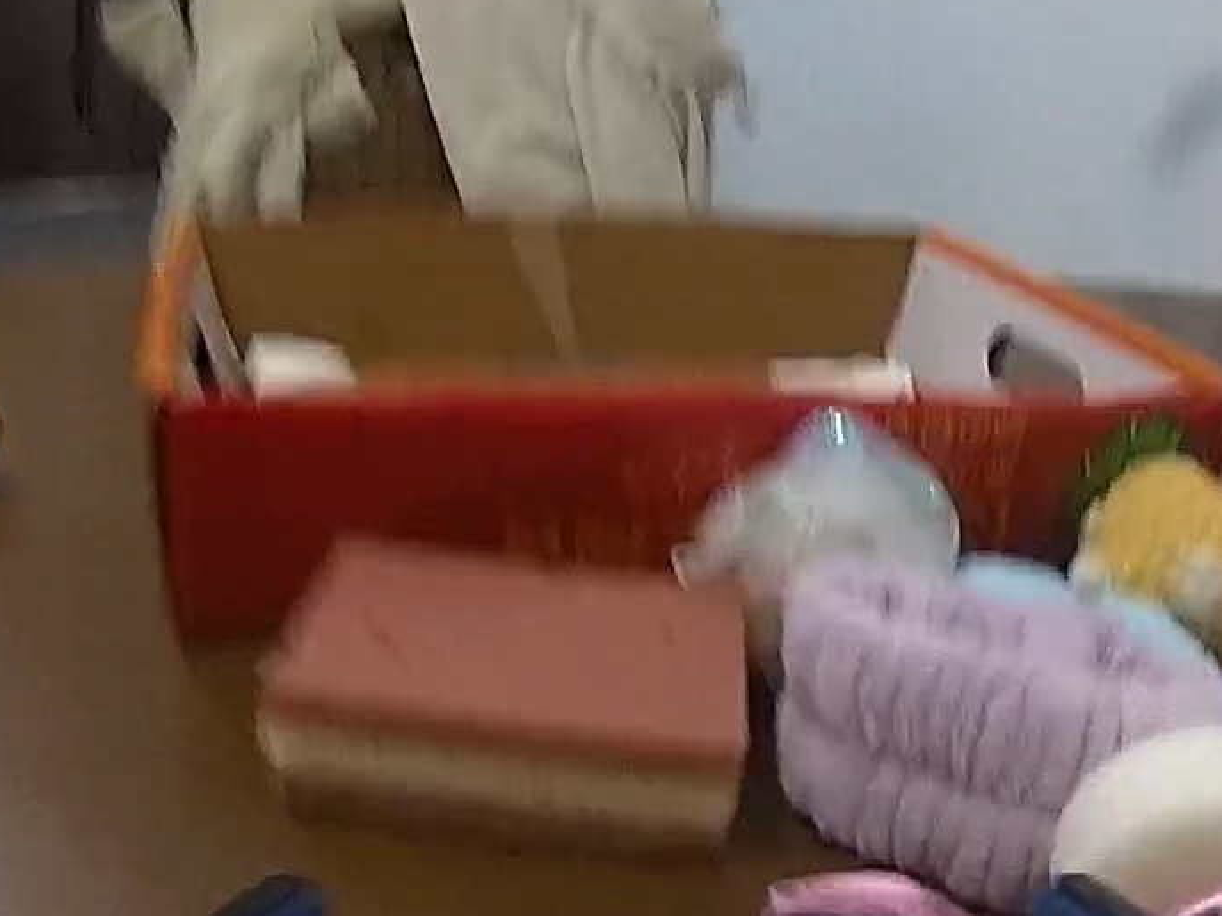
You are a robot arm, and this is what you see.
<question>From which side should air be blown at the white round sponge to move it toward the photo's middle, left or right?</question>
<answer>right</answer>
<question>If the arm is centered on the white round sponge and needs to be centered on the pink sponge block at (513, 689), does it move right or left in the camera view?</question>
<answer>left</answer>
